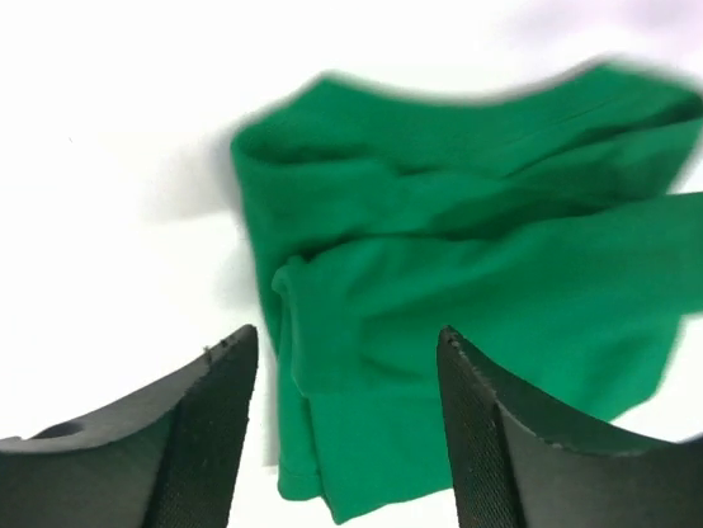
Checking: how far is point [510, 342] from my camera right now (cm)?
Point [510, 342] sits about 21.1 centimetres away.

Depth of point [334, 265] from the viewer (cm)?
Estimated at 19.1 centimetres.

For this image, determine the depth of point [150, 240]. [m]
The camera is 0.194 metres from point [150, 240].

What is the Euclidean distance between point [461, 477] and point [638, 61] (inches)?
roughly 8.7 inches

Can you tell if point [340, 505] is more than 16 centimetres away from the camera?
yes

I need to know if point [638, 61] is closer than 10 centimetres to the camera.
no

